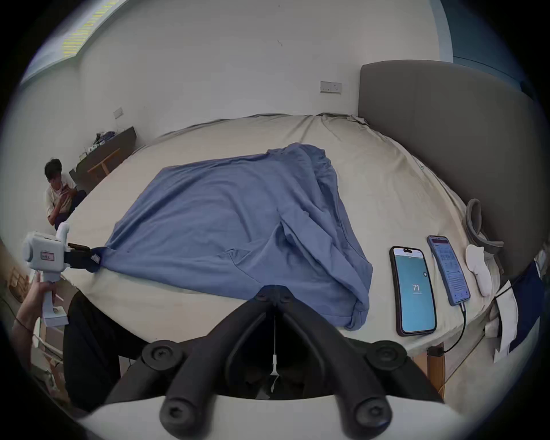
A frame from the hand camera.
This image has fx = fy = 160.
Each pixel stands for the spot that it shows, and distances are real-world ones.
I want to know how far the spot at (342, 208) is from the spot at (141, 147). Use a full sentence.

In the real scene, the spot at (342, 208) and the spot at (141, 147) are separated by 1.711 m, point to point.

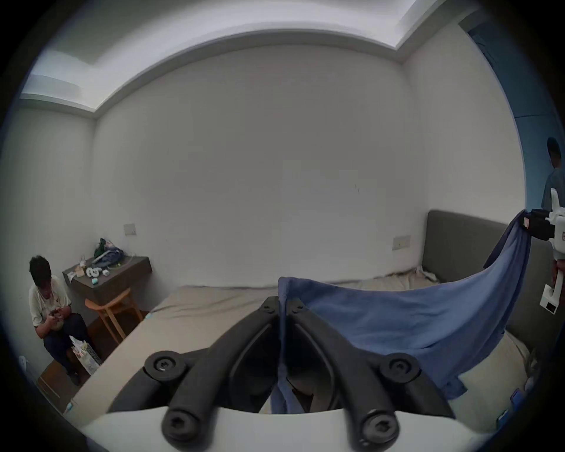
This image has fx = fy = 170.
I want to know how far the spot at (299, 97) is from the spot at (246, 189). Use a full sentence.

In the real scene, the spot at (299, 97) and the spot at (246, 189) are separated by 0.712 m, point to point.

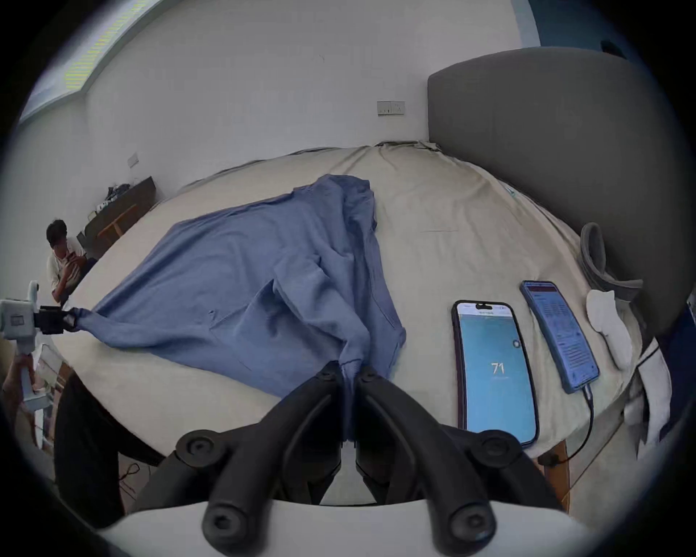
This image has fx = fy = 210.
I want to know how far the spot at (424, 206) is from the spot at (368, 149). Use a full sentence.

In the real scene, the spot at (424, 206) and the spot at (368, 149) are separated by 0.828 m, point to point.

